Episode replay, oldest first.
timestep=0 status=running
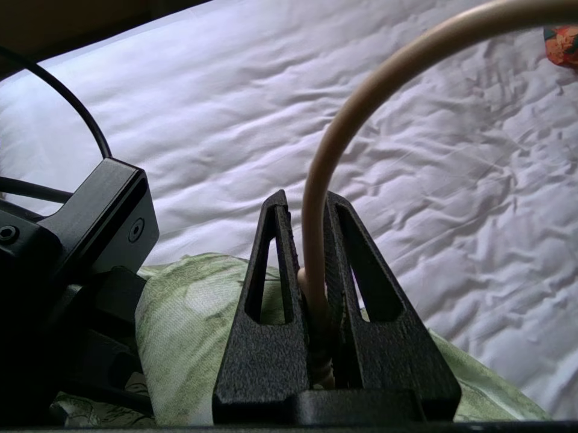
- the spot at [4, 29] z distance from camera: 126 cm.
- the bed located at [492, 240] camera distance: 55 cm.
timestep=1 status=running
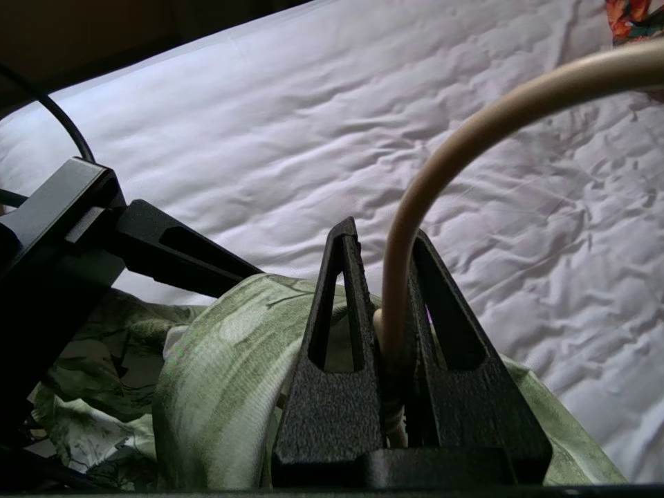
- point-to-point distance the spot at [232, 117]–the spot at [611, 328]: 57 cm.
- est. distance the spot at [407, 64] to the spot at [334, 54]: 12 cm.
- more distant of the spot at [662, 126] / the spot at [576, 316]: The spot at [662, 126].
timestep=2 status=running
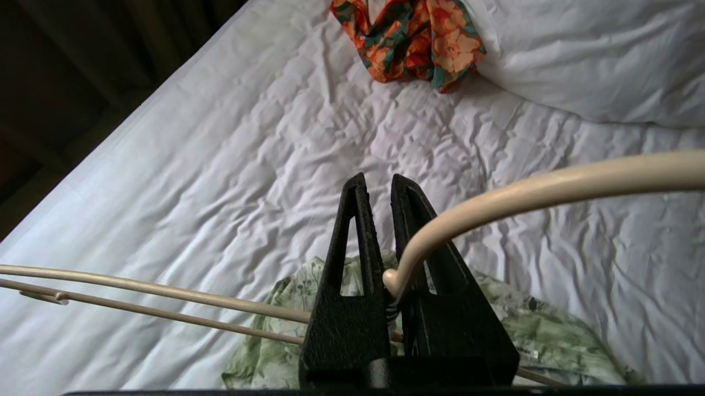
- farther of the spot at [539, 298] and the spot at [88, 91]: The spot at [88, 91].
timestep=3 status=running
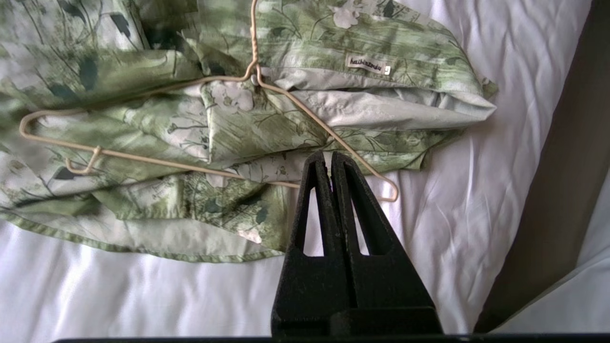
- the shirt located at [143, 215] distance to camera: 33 cm.
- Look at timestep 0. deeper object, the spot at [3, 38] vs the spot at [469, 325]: The spot at [3, 38].
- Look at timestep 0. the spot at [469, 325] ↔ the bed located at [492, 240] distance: 13 cm.
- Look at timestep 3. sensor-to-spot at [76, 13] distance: 28 cm.
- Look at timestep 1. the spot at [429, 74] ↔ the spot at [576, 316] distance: 42 cm.
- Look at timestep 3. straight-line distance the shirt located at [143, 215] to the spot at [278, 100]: 19 cm.
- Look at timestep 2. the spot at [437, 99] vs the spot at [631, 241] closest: The spot at [631, 241].
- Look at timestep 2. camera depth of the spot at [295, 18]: 84 cm.
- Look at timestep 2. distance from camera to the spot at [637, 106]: 69 cm.
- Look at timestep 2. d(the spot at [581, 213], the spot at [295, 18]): 75 cm.
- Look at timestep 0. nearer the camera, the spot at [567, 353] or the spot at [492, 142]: The spot at [567, 353].
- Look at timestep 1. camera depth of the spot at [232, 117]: 64 cm.
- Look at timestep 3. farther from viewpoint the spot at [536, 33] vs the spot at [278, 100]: The spot at [536, 33].
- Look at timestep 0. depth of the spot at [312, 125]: 61 cm.
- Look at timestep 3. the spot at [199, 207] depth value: 34 cm.
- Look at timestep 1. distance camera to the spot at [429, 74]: 69 cm.
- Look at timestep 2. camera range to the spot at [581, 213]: 65 cm.
